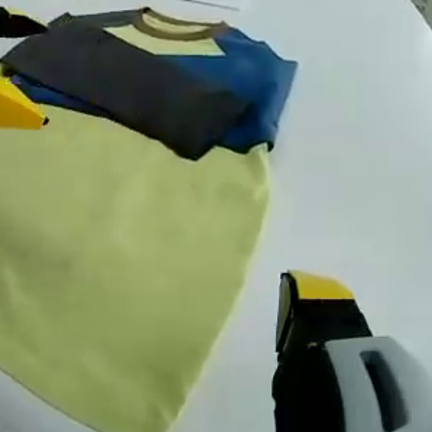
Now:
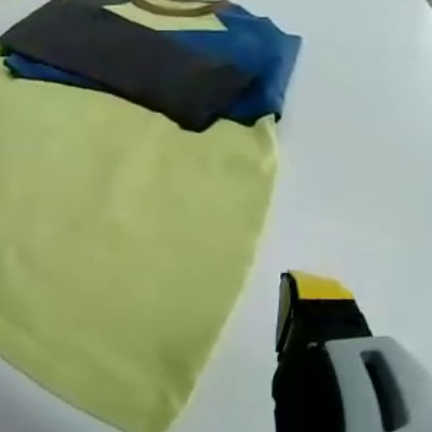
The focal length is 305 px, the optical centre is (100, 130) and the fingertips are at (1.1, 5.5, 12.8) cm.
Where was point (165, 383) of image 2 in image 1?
[156, 397]
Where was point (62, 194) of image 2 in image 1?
[62, 217]
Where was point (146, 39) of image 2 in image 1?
[146, 64]
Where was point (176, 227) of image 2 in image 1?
[171, 252]
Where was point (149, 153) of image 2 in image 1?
[146, 180]
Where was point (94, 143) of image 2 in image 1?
[92, 169]
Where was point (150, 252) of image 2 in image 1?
[146, 274]
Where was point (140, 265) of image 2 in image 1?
[136, 286]
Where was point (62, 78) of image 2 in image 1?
[63, 102]
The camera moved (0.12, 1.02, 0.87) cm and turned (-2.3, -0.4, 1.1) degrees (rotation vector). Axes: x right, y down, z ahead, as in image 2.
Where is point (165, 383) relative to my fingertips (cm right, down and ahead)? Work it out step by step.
Match in image 1: (156, 397)
Lens distortion: too large to triangulate
Depth by eye ≈ 11.6 cm
Right of the camera ≈ 3.4 cm
Down from the camera ≈ 13.2 cm
Offset = (right, down, depth) - fingertips = (3.4, 13.2, 11.6) - (1.1, 5.5, 12.8) = (2.3, 7.7, -1.2) cm
If I closed now, would that point be between the fingertips? no
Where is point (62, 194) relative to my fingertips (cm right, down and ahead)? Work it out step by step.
Match in image 1: (62, 217)
Lens distortion: too large to triangulate
Depth by eye ≈ 20.9 cm
Right of the camera = (x - centre x) * depth / focal length = (62 - 100) * 20.9 / 305 = -2.6 cm
Down from the camera = (y - centre y) * depth / focal length = (194 - 130) * 20.9 / 305 = 4.4 cm
Offset = (right, down, depth) - fingertips = (-2.6, 4.4, 20.9) - (1.1, 5.5, 12.8) = (-3.7, -1.1, 8.1) cm
If I closed now, would that point be between the fingertips? no
